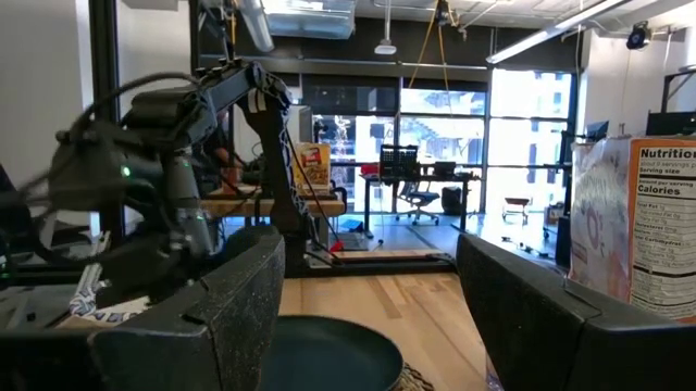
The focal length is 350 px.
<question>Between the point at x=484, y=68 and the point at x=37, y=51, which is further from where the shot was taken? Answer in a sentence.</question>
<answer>Between the point at x=37, y=51 and the point at x=484, y=68, the greater distance from the camera belongs to the point at x=484, y=68.</answer>
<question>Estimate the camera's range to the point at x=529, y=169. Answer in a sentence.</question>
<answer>In this image, the depth of the point at x=529, y=169 is roughly 372 centimetres.</answer>
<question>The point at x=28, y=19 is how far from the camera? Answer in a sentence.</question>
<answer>The point at x=28, y=19 sits 240 centimetres from the camera.</answer>
